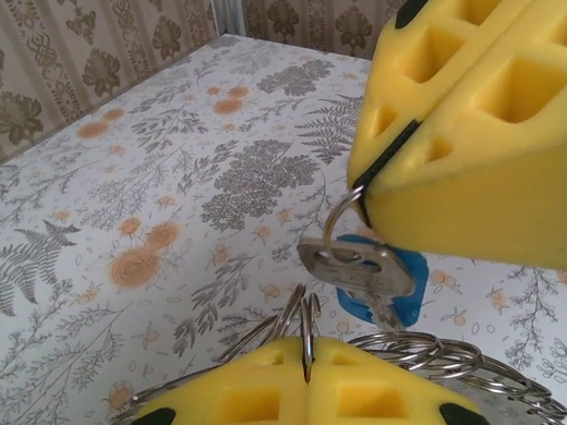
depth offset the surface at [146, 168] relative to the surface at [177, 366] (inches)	7
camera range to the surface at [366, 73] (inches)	25
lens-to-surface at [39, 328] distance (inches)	14
